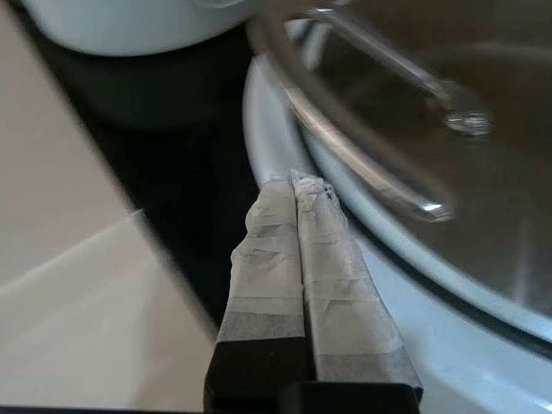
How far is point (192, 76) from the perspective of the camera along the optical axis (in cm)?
42.0

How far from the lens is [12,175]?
34.7cm

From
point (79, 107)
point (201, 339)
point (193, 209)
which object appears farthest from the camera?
point (79, 107)

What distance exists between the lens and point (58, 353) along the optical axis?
9.80 inches

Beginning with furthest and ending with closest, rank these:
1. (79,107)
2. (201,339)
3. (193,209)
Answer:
(79,107)
(193,209)
(201,339)

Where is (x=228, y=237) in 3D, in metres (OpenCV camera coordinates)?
(-0.036, 0.023, 0.295)

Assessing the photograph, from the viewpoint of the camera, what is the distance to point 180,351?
245 millimetres

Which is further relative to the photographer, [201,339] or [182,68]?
[182,68]

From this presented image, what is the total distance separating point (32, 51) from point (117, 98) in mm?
169

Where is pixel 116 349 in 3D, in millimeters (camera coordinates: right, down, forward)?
(-103, 92, 248)

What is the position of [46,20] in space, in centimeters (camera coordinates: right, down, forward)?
(-25.9, -21.1, 43.0)

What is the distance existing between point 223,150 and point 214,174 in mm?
28

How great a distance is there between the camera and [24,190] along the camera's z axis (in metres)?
0.335

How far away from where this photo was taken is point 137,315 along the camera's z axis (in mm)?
260

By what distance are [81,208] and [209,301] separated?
5.59 inches

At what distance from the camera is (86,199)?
0.322 meters

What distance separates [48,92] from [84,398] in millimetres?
328

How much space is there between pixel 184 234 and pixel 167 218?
0.022 m

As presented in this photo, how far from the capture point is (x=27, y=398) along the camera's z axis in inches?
9.20

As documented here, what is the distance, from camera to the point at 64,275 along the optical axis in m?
0.282

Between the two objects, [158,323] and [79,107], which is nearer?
[158,323]

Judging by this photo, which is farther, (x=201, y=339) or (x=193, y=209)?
(x=193, y=209)

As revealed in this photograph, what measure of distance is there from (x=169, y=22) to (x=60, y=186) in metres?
0.205
